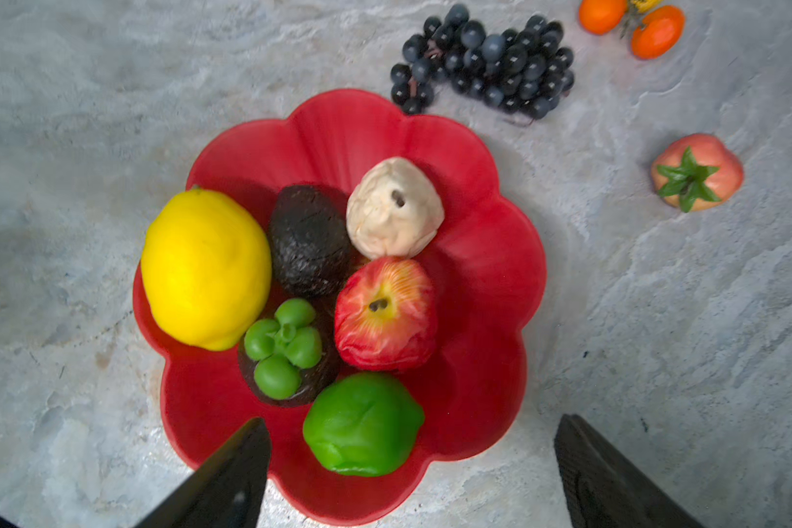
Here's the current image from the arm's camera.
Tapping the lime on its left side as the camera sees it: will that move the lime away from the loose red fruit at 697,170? no
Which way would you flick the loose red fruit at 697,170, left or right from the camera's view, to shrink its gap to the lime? left
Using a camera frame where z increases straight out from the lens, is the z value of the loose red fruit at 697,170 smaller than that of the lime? no
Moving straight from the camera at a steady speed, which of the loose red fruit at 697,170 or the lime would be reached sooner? the lime
